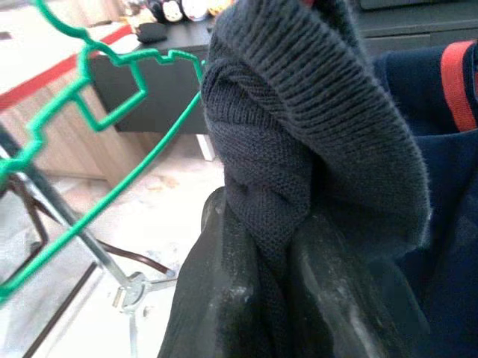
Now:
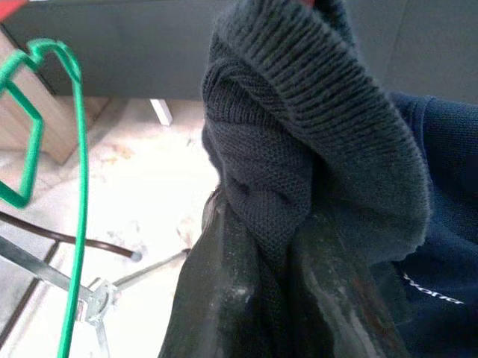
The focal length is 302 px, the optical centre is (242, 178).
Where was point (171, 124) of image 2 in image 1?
[213, 160]
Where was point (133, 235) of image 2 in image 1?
[170, 255]
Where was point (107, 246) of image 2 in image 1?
[146, 260]
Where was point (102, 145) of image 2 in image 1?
[151, 176]
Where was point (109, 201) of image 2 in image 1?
[151, 223]
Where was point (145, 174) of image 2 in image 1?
[185, 201]
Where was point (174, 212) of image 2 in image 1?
hidden
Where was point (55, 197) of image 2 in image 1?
[107, 216]
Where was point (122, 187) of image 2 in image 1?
[164, 211]
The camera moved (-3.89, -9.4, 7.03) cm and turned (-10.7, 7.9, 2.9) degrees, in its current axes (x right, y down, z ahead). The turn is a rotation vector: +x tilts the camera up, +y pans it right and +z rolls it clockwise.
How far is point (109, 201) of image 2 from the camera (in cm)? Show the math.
In image 1: (151, 223)
Lens distortion: small
Without the rotation = (151, 223) rotated by (10.7, -7.9, -2.9) degrees = (106, 173)
Shift in y = 173 − 201 = -28 px
Pixels from centre = 173 − 178 = -5 px
Depth = (focal length × move down − pixels from centre × move ahead) / shift = (302 × (-9.4) − (-5) × 7.03) / (-28) = (-2838.8 − (-35.15)) / (-28) = -2803.65 / (-28) = 100.1 cm
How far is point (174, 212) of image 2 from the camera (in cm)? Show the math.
In image 1: hidden, so can't triangulate
Estimated depth ≈ 92.4 cm
